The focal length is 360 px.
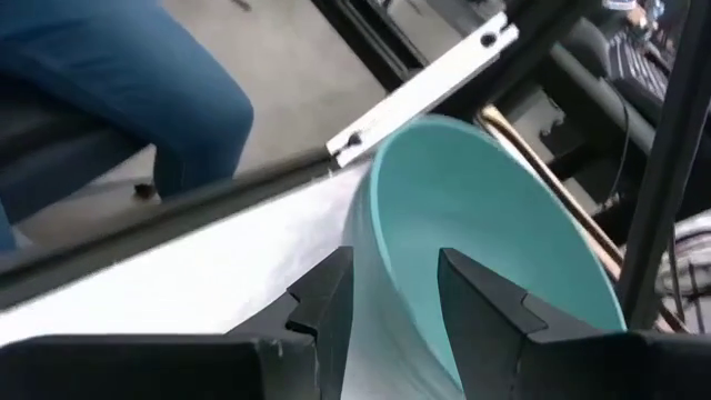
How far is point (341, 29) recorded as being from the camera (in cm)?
33.9

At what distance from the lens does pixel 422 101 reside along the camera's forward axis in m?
0.248

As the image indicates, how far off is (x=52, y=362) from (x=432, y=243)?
209 millimetres

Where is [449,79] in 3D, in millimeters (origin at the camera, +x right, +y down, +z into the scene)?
(64, -85, 249)

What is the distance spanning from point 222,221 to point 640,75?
2.505 ft

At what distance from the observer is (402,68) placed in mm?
325

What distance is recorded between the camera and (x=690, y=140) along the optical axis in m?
0.216

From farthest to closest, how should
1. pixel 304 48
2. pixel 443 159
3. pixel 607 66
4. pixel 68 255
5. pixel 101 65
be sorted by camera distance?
pixel 304 48 > pixel 607 66 > pixel 101 65 > pixel 443 159 > pixel 68 255

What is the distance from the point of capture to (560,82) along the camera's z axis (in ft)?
1.854

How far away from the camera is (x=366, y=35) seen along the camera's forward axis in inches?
13.06

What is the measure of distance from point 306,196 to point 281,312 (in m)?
0.153

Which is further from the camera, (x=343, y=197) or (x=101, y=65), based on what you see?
(x=101, y=65)

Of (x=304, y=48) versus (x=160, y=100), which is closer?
(x=160, y=100)

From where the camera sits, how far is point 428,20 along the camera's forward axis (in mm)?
2486

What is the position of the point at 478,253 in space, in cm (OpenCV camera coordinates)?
(7.9, 3.4, 23.2)

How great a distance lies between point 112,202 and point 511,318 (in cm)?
107.0

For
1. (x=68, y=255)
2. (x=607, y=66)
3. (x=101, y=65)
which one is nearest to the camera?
(x=68, y=255)

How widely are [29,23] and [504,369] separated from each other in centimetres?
52.8

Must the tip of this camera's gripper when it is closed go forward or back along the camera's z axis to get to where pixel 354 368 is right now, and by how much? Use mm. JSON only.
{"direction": "forward", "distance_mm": 56}

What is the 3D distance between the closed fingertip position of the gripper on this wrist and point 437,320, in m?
0.117

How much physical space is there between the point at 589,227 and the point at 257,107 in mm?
1178

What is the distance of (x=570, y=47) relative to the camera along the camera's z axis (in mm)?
562

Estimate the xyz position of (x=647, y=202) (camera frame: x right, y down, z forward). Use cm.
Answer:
(19.5, 0.1, 23.8)

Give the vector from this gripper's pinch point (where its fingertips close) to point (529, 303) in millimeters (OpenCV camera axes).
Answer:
(23, 1, -40)

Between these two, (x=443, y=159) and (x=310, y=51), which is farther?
(x=310, y=51)

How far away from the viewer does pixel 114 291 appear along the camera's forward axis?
0.443ft

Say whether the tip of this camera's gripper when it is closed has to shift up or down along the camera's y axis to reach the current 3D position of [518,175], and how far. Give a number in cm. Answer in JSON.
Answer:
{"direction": "up", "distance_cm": 3.5}
